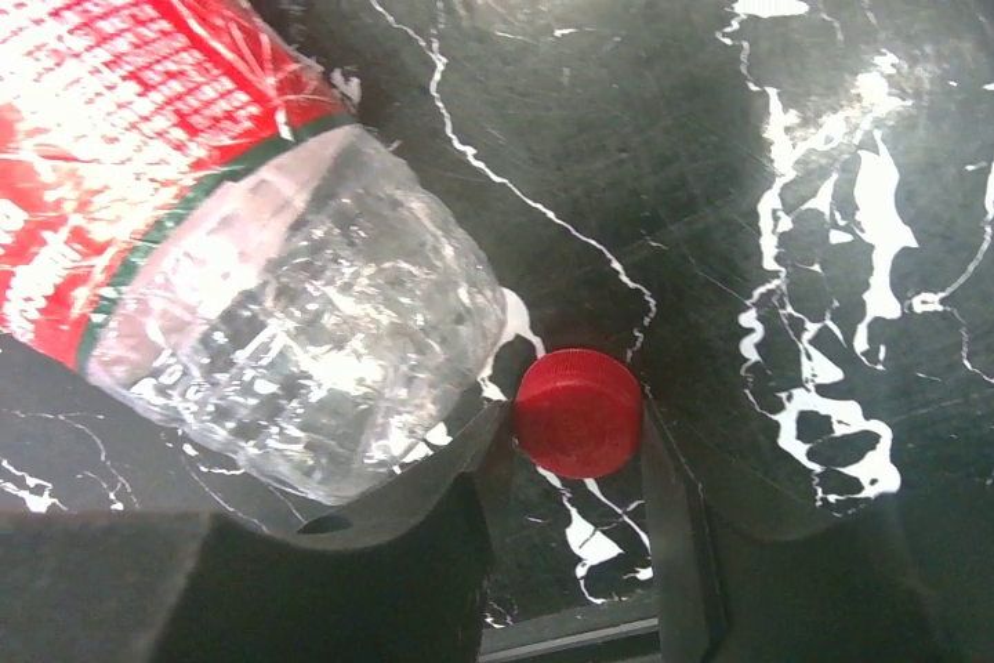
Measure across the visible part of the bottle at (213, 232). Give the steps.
Physical span ≈ 5.8 cm
Edges: (115, 396), (311, 70)
Span in pixels = √((311 − 115)² + (396 − 70)²) = 380 px
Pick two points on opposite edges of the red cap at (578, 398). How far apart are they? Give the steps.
Physical span ≈ 3.2 cm
Edges: (578, 350), (578, 478)
Span in pixels = 478 − 350 = 128 px
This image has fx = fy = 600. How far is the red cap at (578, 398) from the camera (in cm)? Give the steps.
Depth = focal length × physical span / span in pixels = 600 × 3.2 / 128 = 15.0 cm
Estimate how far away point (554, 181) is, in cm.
12.7
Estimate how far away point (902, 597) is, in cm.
3.5
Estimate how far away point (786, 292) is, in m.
0.13
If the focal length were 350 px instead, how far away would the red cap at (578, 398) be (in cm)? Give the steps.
Depth = focal length × physical span / span in pixels = 350 × 3.2 / 128 = 8.8 cm
